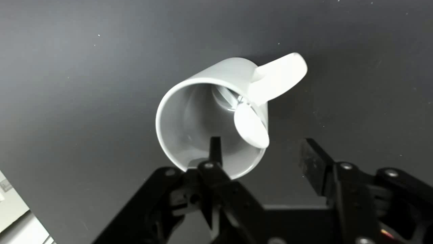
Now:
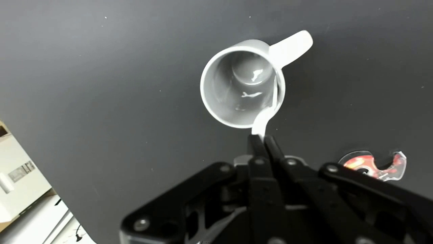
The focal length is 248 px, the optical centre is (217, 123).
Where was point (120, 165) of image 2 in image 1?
[113, 201]
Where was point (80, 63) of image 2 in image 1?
[68, 86]
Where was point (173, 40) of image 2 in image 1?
[180, 65]
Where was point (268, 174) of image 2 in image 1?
on the gripper
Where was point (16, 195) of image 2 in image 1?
[7, 205]
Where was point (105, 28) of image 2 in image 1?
[98, 48]
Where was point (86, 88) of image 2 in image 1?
[75, 114]
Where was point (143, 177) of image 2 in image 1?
hidden
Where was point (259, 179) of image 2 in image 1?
on the gripper
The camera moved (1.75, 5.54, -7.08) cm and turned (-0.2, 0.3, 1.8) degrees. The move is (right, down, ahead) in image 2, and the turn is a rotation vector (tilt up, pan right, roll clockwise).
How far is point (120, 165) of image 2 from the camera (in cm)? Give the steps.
Match in image 1: (113, 201)
Lens distortion: small
Without the rotation = (113, 201) rotated by (0.2, -0.3, -1.8) degrees = (114, 203)
Disparity in y = 203 - 165 = 38 px
Pixels from centre = 203 - 123 = 80 px
Depth = (focal length × move down - pixels from centre × move ahead) / disparity = (248 × 5.54 - 80 × (-7.08)) / 38 = (1373.92 - (-566.4)) / 38 = 1940.32 / 38 = 51.1 cm
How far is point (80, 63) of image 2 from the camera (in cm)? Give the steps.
Match in image 1: (68, 86)
Lens distortion: small
Without the rotation = (68, 86) rotated by (0.2, -0.3, -1.8) degrees = (65, 90)
Disparity in y = 90 - 63 = 27 px
Pixels from centre = 90 - 123 = -33 px
Depth = (focal length × move down - pixels from centre × move ahead) / disparity = (248 × 5.54 - (-33) × (-7.08)) / 27 = (1373.92 - 233.64) / 27 = 1140.28 / 27 = 42.2 cm
